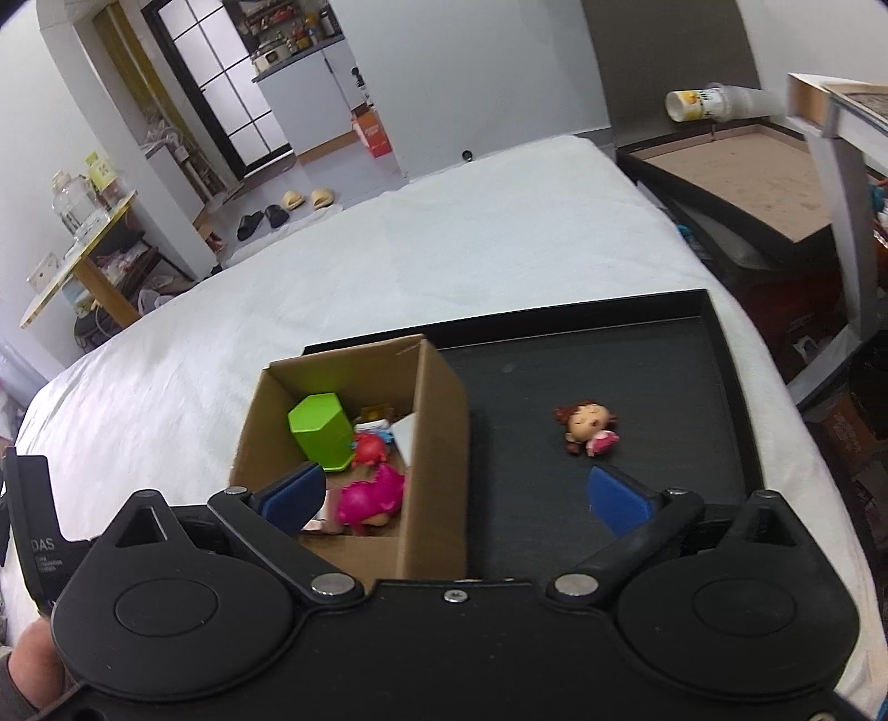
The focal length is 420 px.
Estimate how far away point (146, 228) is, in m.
1.354
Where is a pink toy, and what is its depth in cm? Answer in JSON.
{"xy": [368, 502], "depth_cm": 27.9}
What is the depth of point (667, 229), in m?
0.399
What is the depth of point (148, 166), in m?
1.326
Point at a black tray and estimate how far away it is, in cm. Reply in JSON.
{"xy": [652, 356], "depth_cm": 31.1}
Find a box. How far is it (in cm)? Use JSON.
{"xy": [405, 374], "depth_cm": 30.3}
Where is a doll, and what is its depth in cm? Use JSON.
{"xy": [587, 421], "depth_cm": 27.1}
